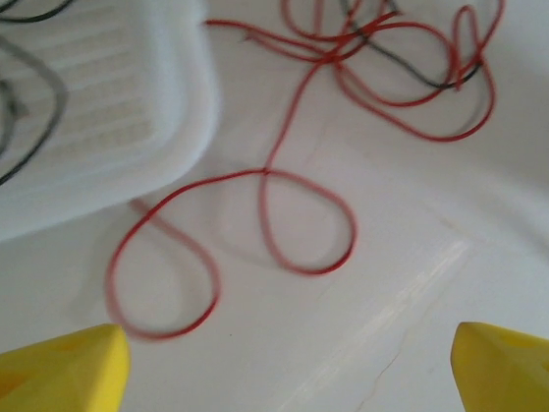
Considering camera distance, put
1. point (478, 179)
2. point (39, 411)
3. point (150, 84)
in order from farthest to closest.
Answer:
point (478, 179)
point (150, 84)
point (39, 411)

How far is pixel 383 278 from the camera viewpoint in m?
0.262

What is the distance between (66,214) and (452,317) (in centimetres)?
24.5

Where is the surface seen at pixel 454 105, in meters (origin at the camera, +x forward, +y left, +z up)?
(0.269, -0.128, 0.071)

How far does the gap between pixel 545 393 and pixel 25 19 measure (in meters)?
0.311

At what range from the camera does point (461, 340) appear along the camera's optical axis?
0.294 feet

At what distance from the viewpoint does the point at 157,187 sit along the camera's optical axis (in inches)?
6.11

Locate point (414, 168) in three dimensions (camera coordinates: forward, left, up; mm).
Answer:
(266, -98, 26)

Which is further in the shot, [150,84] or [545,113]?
[545,113]

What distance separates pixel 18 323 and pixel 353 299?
216 mm

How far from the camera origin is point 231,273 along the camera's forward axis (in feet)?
0.840

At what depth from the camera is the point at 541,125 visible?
273 mm

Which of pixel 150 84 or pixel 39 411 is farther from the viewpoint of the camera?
pixel 150 84

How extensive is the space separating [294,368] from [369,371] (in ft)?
0.169

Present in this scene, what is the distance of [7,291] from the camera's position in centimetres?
24.7

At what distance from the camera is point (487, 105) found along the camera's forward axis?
27.0cm

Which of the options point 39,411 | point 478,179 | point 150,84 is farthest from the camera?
point 478,179

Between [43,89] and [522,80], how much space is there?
0.328m

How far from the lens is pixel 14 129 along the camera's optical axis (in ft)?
0.796

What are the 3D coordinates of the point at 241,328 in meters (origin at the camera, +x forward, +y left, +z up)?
(0.255, 0.022, -0.081)

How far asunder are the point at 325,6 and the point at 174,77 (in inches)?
5.98

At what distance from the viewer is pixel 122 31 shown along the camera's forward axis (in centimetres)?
24.9

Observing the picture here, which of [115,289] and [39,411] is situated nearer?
[39,411]
